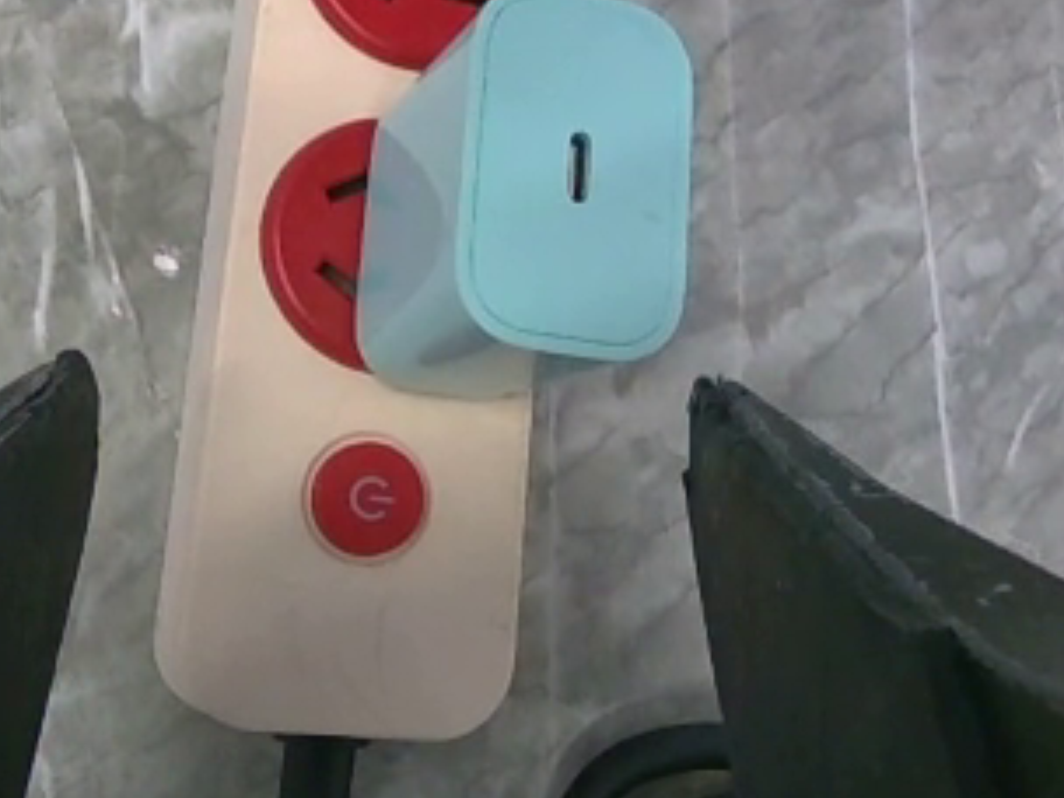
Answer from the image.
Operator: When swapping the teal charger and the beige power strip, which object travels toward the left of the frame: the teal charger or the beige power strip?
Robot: the teal charger
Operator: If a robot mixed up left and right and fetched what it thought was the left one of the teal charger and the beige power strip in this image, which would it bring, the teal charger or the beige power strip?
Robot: the teal charger
